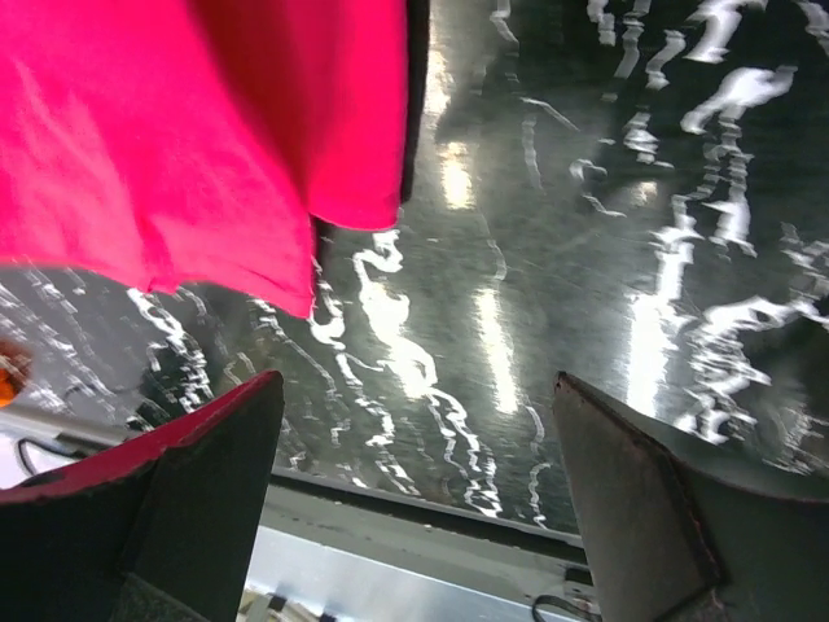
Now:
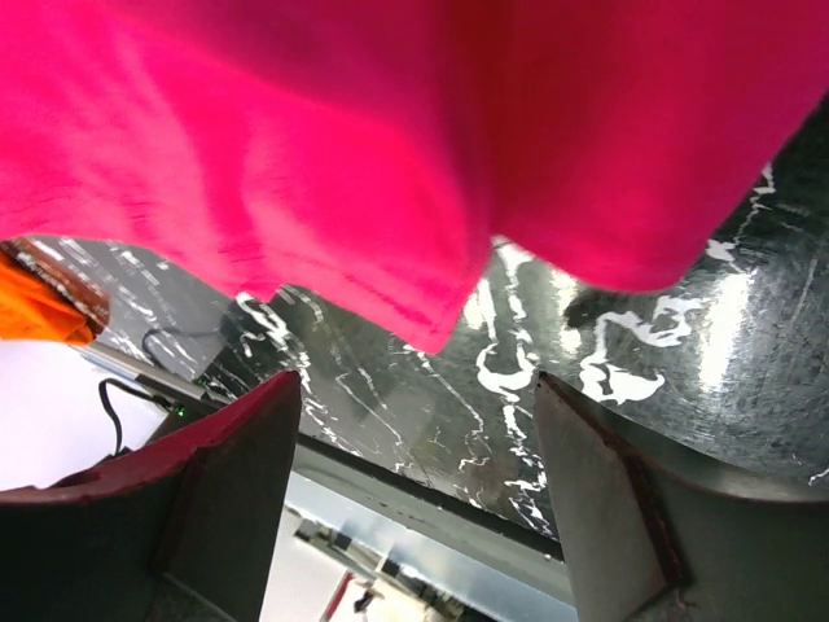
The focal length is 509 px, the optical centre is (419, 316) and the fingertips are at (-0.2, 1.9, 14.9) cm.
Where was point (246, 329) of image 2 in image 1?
[151, 340]
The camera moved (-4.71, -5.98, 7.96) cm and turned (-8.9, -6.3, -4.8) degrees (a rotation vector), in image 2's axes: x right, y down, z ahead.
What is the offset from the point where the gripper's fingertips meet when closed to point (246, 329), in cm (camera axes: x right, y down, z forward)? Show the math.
In image 1: (151, 340)
Lens distortion: small
Without the rotation = (151, 340) rotated by (8.9, 6.3, 4.8) degrees = (219, 242)
Shift in y = 242 - 329 = -87 px
Pixels from centre = 242 - 316 = -74 px
Depth = (focal length · move down - pixels from centre · move ahead) / shift = (509 · (-5.98) - (-74) · 7.96) / (-87) = (-3043.82 - (-589.04)) / (-87) = -2454.78 / (-87) = 28.2 cm
Right of the camera = (x - centre x) · depth / focal length = (246 - 419) · 28.2 / 509 = -9.6 cm
Down from the camera = (y - centre y) · depth / focal length = (329 - 316) · 28.2 / 509 = 0.7 cm
From the fingertips = (right, down, depth) - fingertips = (-9.6, 0.7, 28.2) - (-0.2, 1.9, 14.9) = (-9.4, -1.2, 13.3) cm
Between the fingers? no
